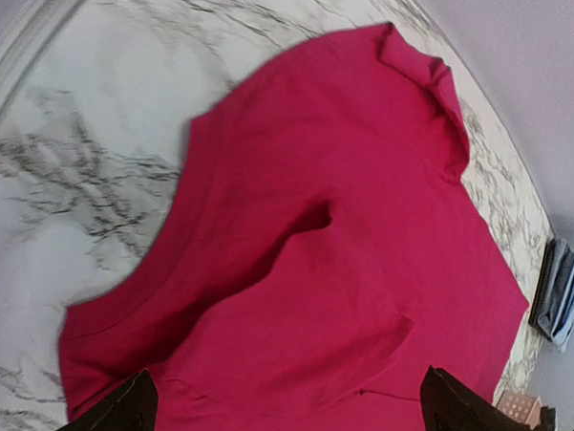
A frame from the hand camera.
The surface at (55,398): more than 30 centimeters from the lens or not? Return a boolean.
False

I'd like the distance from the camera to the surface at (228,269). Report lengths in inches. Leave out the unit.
8.0

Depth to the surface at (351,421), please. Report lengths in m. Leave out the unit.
0.269

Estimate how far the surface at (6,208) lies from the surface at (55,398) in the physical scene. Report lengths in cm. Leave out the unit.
12.3

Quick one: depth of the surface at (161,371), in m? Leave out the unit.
0.171

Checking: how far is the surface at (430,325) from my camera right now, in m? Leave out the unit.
0.325

